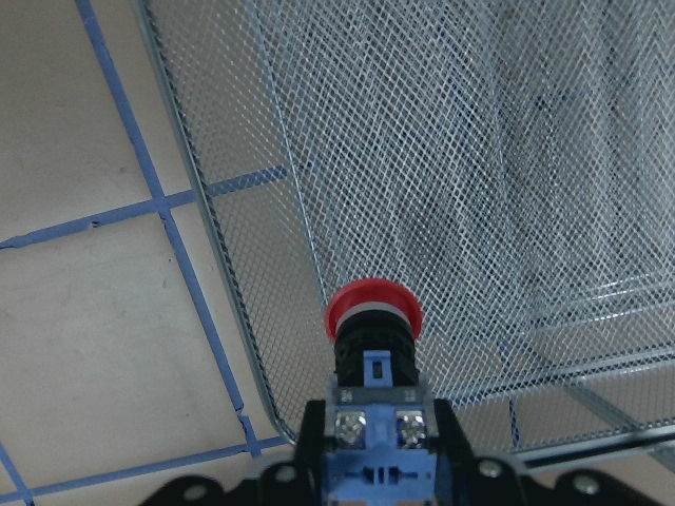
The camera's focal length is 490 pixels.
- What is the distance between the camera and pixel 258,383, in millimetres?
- Depth: 251 millimetres.
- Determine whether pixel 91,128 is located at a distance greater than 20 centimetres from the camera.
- Yes
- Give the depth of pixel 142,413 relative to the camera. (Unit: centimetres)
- That's 44.8 centimetres.
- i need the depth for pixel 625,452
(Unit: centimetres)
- That's 23.5 centimetres.
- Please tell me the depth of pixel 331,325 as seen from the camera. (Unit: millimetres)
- It's about 204 millimetres away.
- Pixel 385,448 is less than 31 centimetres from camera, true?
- Yes
